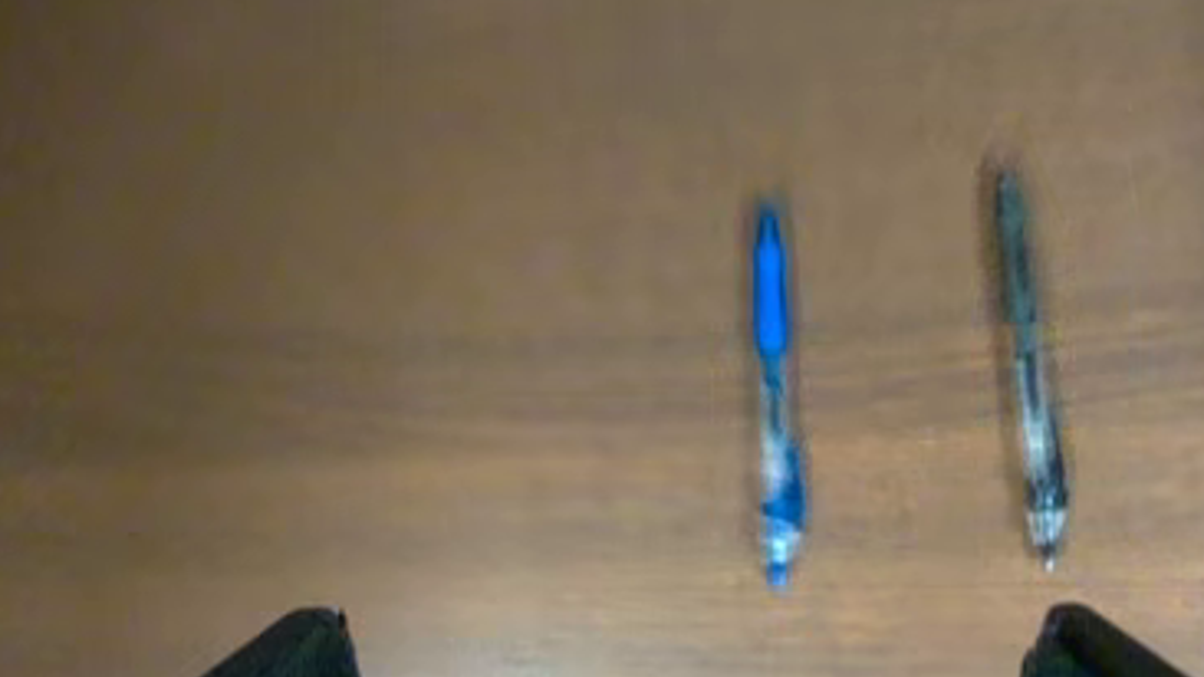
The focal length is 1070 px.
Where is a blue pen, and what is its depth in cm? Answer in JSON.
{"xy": [784, 507], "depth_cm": 40.0}
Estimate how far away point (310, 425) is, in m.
0.448
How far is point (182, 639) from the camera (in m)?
0.455
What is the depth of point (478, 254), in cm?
43.5
